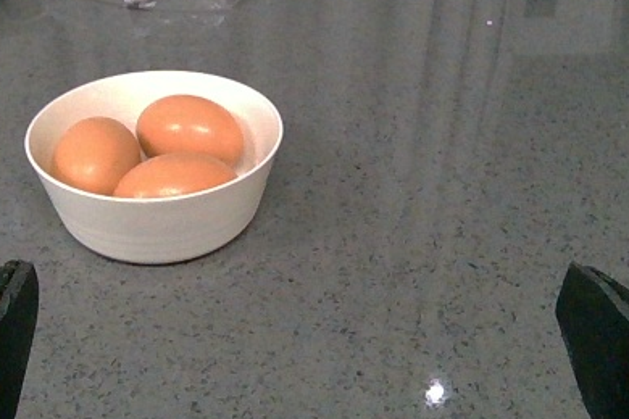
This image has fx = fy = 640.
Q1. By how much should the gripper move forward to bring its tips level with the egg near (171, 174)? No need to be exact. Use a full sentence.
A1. The gripper's remaining advance to be level with the egg near (171, 174) is 15 centimeters.

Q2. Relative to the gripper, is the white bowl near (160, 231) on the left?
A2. yes

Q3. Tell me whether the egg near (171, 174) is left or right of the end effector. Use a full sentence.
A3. Compared with the jaws, the egg near (171, 174) is off to the left.

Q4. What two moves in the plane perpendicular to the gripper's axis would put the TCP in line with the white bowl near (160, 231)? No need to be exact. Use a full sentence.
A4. To center the white bowl near (160, 231) on the tool axis, the gripper moves 4 centimeters to the left and 10 centimeters down.

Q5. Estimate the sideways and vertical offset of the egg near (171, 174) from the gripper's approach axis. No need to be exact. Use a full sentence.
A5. To center the egg near (171, 174) on the tool axis, the gripper moves 4 centimeters to the left and 8 centimeters down.

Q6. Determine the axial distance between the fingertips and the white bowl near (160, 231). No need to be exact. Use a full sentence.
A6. Along the tool axis, the white bowl near (160, 231) sits beyond the tool tip by 13 centimeters.

